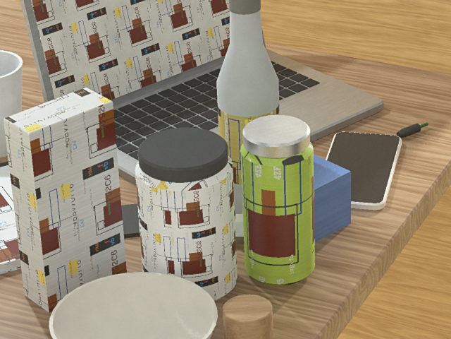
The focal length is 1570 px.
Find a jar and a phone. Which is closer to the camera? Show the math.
Jar: at (187, 208), depth ≈ 136.8 cm
Phone: at (366, 165), depth ≈ 162.7 cm
Comparison: 136.8 < 162.7
Closer: jar
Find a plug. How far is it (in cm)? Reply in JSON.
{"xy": [411, 130], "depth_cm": 169.4}
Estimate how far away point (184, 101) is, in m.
1.766
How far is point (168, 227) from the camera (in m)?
1.381
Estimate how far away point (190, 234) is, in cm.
138.1
